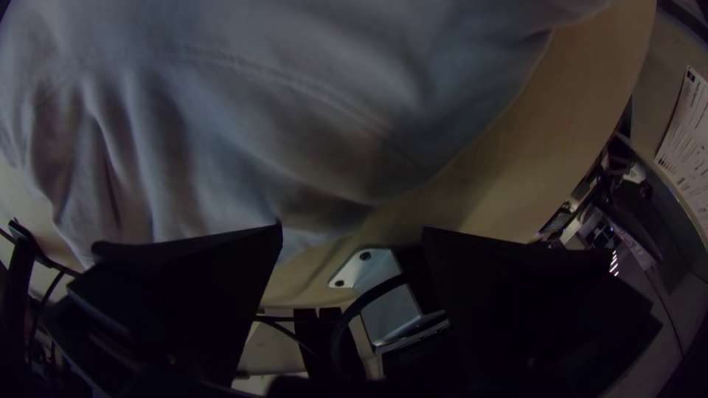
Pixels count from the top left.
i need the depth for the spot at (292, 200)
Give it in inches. The camera is 4 inches from the spot at (292, 200).
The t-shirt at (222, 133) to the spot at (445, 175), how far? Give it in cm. About 11 centimetres, straight-line.
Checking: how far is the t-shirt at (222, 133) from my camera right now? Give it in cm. That's 8 centimetres.
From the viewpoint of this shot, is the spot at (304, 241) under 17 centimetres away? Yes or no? yes
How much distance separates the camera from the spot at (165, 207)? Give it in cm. Looks like 9 centimetres.
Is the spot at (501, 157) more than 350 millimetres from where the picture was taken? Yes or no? no
